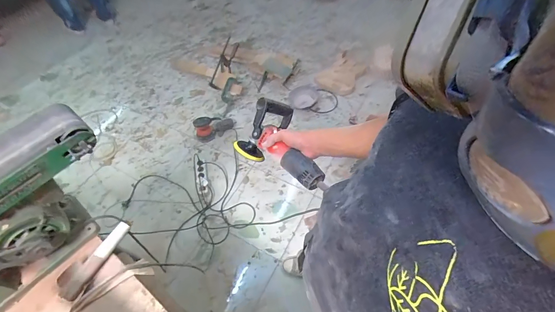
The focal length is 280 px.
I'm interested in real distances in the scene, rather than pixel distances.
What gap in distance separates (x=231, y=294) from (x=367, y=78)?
5.179ft

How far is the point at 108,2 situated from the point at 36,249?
2.138m

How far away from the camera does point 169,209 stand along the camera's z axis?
1.463 m

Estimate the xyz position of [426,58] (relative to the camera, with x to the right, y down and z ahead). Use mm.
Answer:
(58, -38, 110)

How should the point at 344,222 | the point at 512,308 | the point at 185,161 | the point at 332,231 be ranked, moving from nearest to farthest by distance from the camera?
the point at 512,308
the point at 344,222
the point at 332,231
the point at 185,161

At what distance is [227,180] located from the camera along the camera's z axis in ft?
5.248

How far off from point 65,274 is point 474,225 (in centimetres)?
76.9

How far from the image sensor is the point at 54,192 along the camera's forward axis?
60.6 cm

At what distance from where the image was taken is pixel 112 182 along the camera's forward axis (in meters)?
1.513

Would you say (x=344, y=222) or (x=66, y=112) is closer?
(x=344, y=222)

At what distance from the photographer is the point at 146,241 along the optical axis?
4.649ft

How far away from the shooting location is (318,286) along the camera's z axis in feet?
1.377

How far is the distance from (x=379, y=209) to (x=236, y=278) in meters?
1.158

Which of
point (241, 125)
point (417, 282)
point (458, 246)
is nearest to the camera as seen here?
point (458, 246)

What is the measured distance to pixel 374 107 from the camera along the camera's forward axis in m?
1.871

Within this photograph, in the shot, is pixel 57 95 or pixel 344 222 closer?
pixel 344 222

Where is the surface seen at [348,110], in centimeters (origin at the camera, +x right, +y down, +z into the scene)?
(47.9, -30.2, 188.1)

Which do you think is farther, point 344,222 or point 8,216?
point 8,216

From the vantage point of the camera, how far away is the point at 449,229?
20.0 centimetres

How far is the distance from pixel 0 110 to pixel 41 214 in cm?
184.9

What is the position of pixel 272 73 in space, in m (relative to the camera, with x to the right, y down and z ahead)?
(-0.032, -0.582, 1.973)

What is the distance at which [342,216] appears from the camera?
1.169 feet

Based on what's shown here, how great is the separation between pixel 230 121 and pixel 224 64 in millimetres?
384
